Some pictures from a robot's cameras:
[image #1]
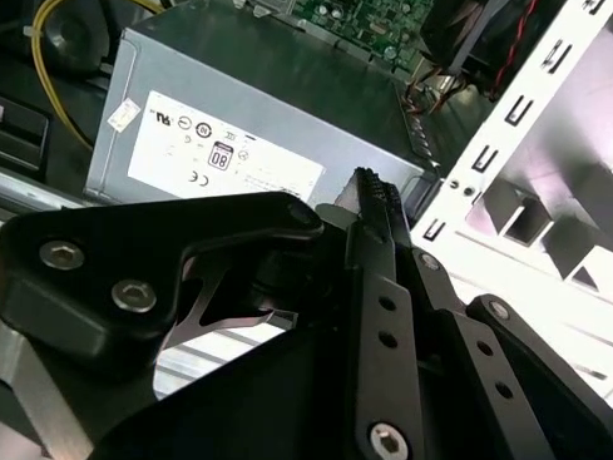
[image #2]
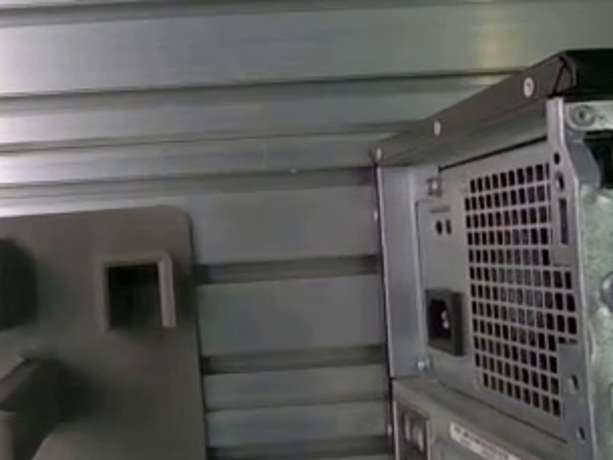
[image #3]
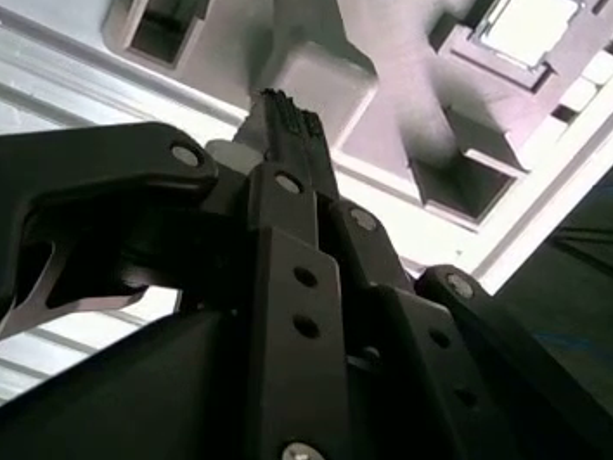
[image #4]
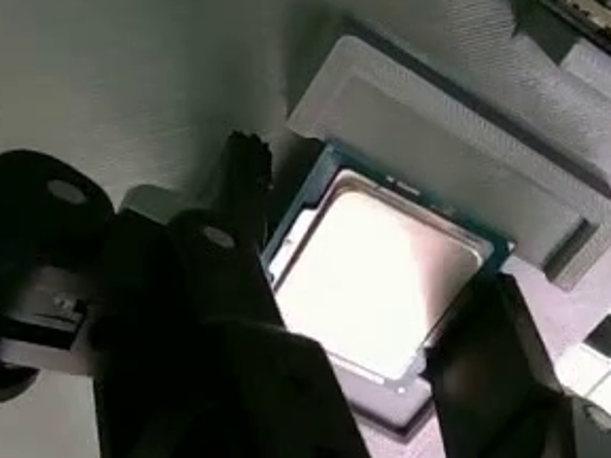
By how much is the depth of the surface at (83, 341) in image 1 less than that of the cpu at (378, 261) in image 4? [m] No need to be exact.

0.07m

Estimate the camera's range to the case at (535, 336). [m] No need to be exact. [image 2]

0.25m

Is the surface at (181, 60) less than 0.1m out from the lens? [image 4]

no

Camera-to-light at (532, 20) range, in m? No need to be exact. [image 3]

0.31m

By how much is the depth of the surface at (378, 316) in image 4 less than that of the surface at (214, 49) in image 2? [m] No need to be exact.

0.21m

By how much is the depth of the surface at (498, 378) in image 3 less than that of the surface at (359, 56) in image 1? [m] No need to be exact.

0.23m

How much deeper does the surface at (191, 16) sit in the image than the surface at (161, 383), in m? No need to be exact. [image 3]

0.22m

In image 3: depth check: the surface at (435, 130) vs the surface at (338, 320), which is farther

the surface at (435, 130)

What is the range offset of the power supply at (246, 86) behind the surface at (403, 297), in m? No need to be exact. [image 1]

0.11m

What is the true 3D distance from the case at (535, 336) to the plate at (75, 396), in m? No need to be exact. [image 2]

0.19m

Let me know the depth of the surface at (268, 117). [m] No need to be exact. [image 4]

0.15m

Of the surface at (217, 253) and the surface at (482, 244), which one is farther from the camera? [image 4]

the surface at (482, 244)

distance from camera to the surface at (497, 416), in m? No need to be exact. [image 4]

0.13m

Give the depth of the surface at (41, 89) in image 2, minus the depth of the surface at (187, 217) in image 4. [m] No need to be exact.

0.23m

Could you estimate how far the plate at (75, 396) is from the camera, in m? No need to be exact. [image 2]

0.33m

